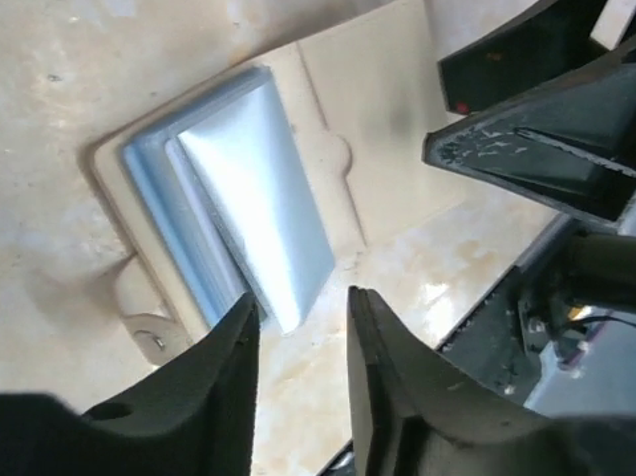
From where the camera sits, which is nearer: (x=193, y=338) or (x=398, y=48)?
(x=193, y=338)

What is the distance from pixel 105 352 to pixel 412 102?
178 mm

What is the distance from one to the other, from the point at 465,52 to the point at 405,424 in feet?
0.78

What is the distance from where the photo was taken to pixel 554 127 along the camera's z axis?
0.22 metres

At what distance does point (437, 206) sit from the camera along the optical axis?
0.31m

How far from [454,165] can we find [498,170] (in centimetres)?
1.8

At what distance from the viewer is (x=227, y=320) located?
12.4cm

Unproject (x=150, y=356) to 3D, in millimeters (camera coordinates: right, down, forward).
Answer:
(-64, 45, 220)

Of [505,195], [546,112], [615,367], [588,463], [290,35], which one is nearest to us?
[588,463]

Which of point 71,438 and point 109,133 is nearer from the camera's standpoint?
point 71,438

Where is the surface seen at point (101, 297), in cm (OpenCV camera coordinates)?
(-7.7, 2.1, 20.4)

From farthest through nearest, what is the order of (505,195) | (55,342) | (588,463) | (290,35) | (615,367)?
(615,367)
(505,195)
(290,35)
(55,342)
(588,463)

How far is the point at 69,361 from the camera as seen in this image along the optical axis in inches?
7.82

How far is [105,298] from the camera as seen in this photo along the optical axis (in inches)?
8.08

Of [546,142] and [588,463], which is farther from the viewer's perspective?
[546,142]

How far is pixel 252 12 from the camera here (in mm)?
234

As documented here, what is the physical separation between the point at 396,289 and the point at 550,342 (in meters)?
0.21

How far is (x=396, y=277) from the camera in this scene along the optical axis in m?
0.33

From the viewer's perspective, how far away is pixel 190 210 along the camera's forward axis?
0.679 feet

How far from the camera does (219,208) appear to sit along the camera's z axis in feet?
0.70

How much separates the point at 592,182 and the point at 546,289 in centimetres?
24.1

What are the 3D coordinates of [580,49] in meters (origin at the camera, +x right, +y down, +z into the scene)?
(0.125, -0.090, 0.272)

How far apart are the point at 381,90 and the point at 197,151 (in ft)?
0.34
